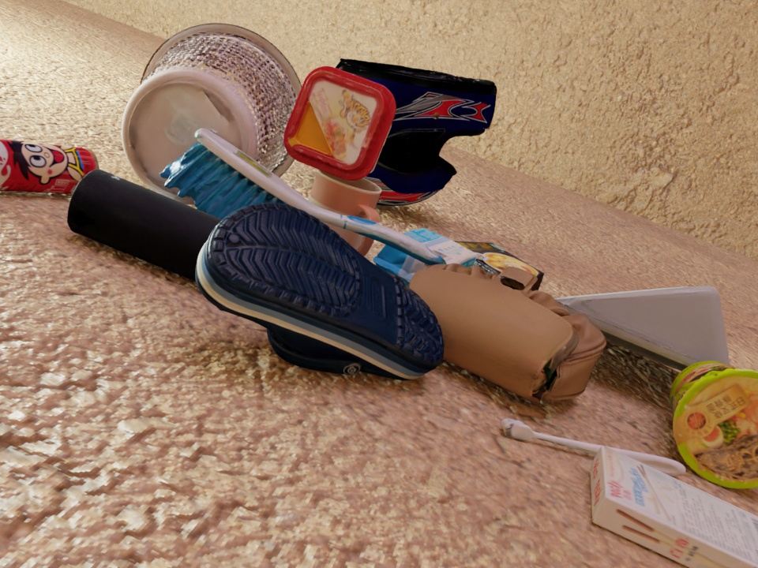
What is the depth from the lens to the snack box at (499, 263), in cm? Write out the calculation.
Opposite edges: (458, 241), (538, 288)
Real size across the line of sight ≈ 13.4 cm
Size in pixels = √((538 − 458)² + (288 − 241)²) = 93 px
Focal length ≈ 720 px
Distance from the camera = focal length × real size ÷ size in pixels = 720 × 13.4 ÷ 93 = 103.7 cm
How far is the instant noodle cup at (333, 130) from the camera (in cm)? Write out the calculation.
Opposite edges: (359, 76), (322, 172)
Real size across the line of sight ≈ 12.6 cm
Size in pixels = √((359 − 322)² + (172 − 76)²) = 103 px
Distance from the camera = focal length × real size ÷ size in pixels = 720 × 12.6 ÷ 103 = 88.1 cm
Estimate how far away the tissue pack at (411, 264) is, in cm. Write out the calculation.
Opposite edges: (373, 261), (476, 254)
Real size across the line of sight ≈ 13.0 cm
Size in pixels = √((476 − 373)² + (261 − 254)²) = 103 px
Distance from the camera = focal length × real size ÷ size in pixels = 720 × 13.0 ÷ 103 = 90.9 cm
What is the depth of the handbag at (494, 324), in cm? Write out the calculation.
Opposite edges: (411, 281), (594, 366)
Real size across the line of sight ≈ 20.3 cm
Size in pixels = √((594 − 411)² + (366 − 281)²) = 202 px
Distance from the camera = focal length × real size ÷ size in pixels = 720 × 20.3 ÷ 202 = 72.4 cm
